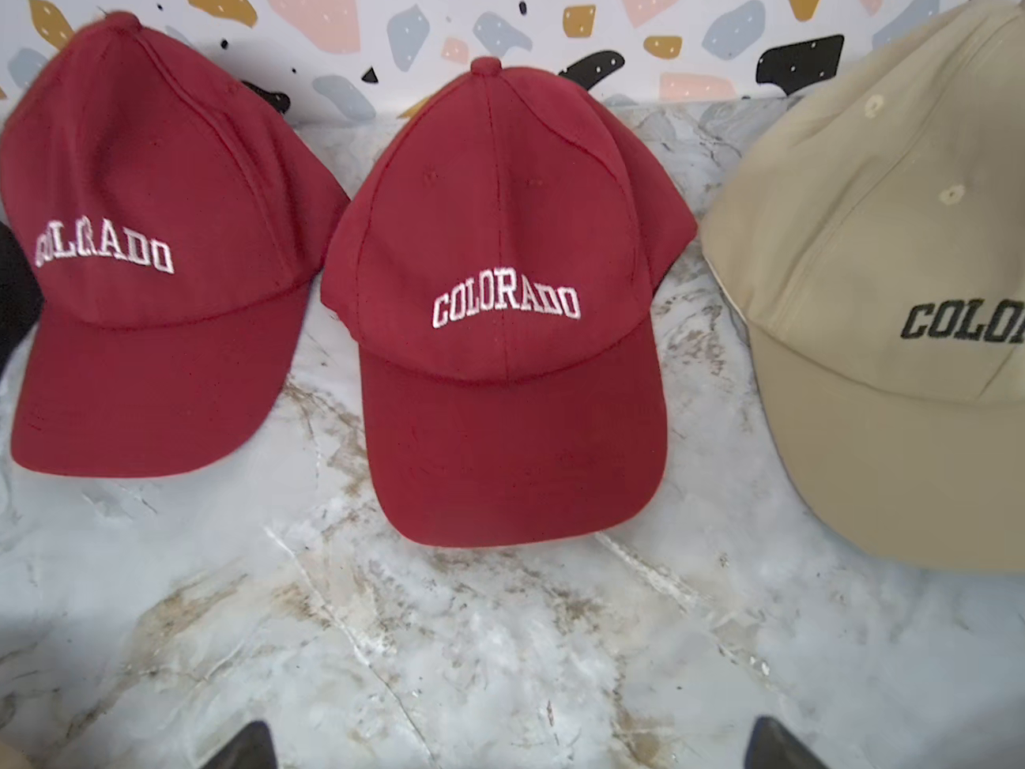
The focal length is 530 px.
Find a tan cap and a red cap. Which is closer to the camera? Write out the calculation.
Tan cap: at (916, 222), depth ~ 24.6 cm
Red cap: at (173, 205), depth ~ 27.9 cm
Comparison: 24.6 < 27.9
Closer to the camera: tan cap
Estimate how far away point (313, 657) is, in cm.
25.2
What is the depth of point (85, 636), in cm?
26.3
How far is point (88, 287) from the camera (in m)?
0.279
